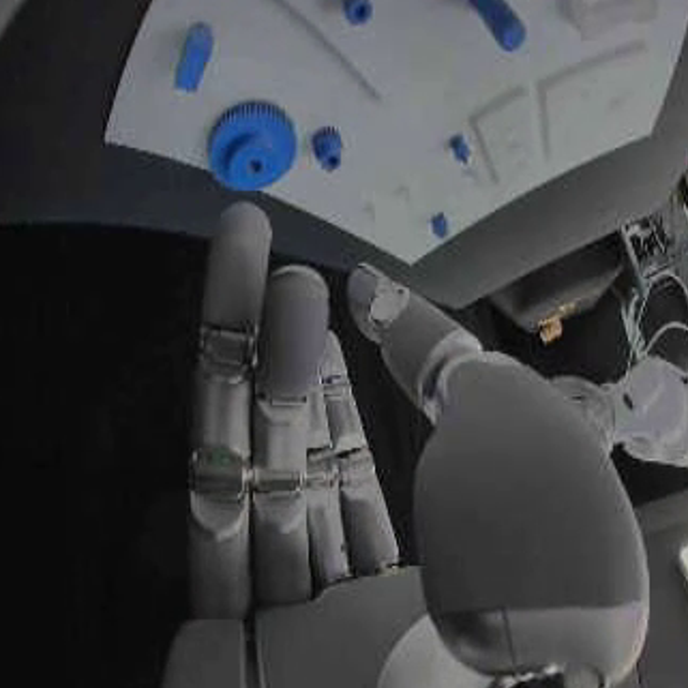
Between the surface at (395, 273) and the surface at (498, 183), how far is it? Reply in plain English.
About 7.6in.
Tell me which of the surface at (498, 183) and the surface at (485, 108) is more distant from the lens. Reply in plain English.
That would be the surface at (498, 183).
How much distance separates the camera from the surface at (404, 196)? Reply in plain English.
Close to 11.4in.
Depth order question: does the surface at (393, 138) come after the surface at (395, 273) going away from the camera?
no
